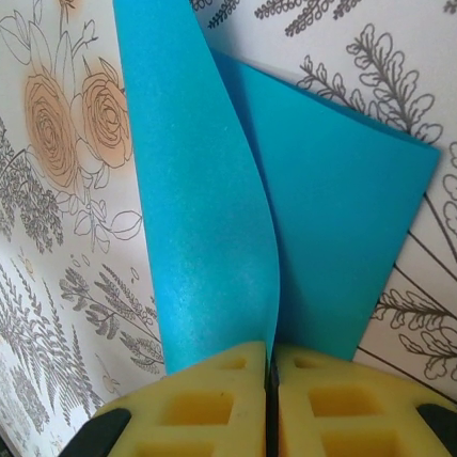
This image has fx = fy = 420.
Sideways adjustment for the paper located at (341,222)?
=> right: 1.1 cm
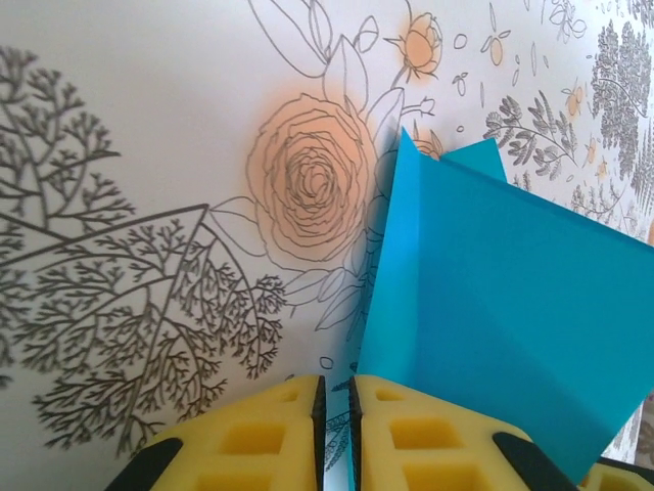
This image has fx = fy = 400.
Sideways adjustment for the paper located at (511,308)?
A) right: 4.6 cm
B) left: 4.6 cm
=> A
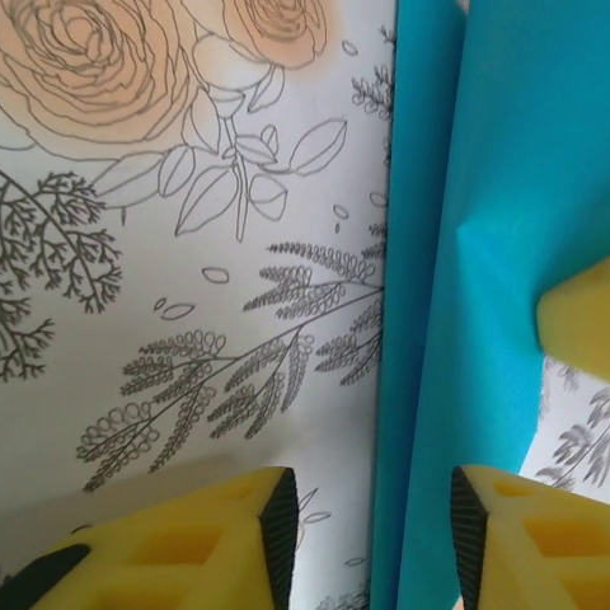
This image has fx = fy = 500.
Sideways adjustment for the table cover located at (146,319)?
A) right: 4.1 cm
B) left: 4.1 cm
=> B
